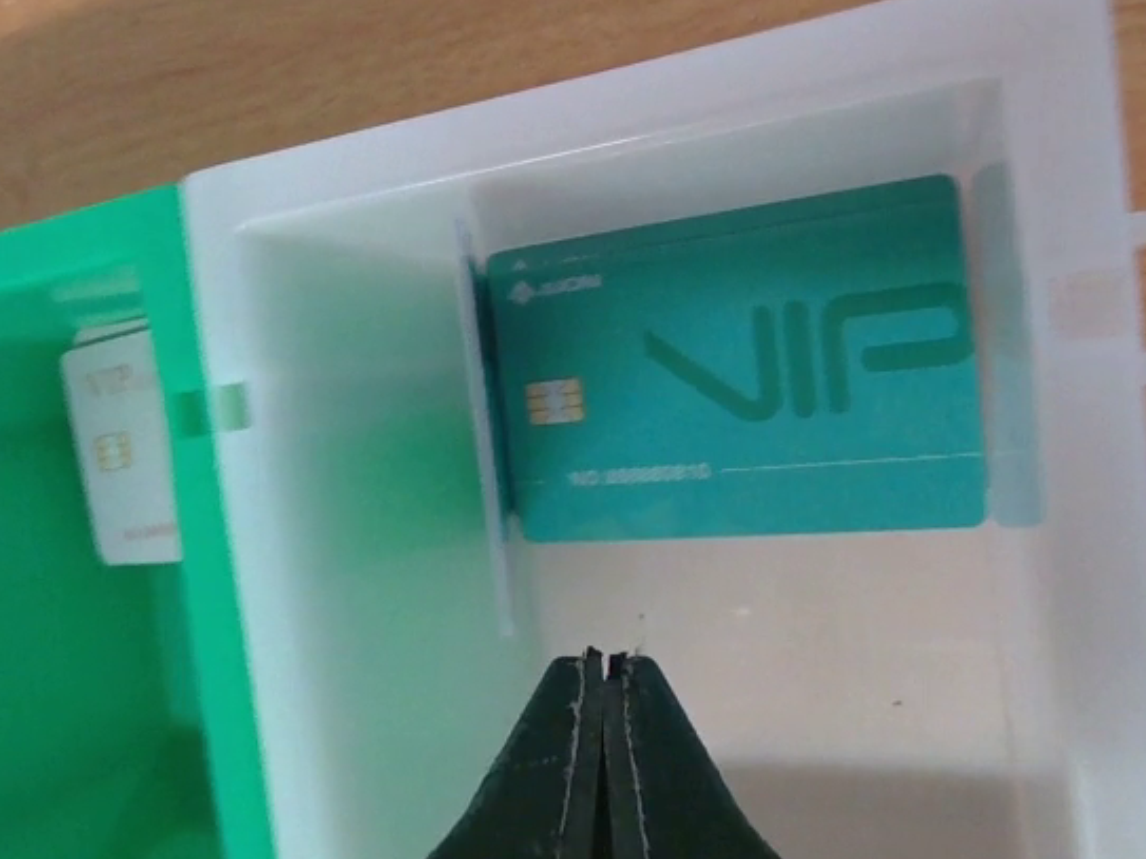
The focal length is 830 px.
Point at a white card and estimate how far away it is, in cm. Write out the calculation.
Pixel: (112, 389)
Edge pixels: (103, 339), (144, 562)
Size in pixels = sqrt((144 - 103)^2 + (562 - 339)^2) = 227 px
Physical size: about 5.6 cm
Depth = focal length * physical size / size in pixels = 830 * 5.6 / 227 = 20.5 cm
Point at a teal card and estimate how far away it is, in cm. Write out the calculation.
Pixel: (746, 372)
Edge pixels: (501, 401), (973, 349)
Size in pixels = sqrt((973 - 501)^2 + (401 - 349)^2) = 475 px
Physical size: about 8.3 cm
Depth = focal length * physical size / size in pixels = 830 * 8.3 / 475 = 14.5 cm
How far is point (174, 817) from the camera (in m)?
0.233
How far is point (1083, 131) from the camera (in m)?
0.082
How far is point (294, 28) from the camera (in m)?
0.204
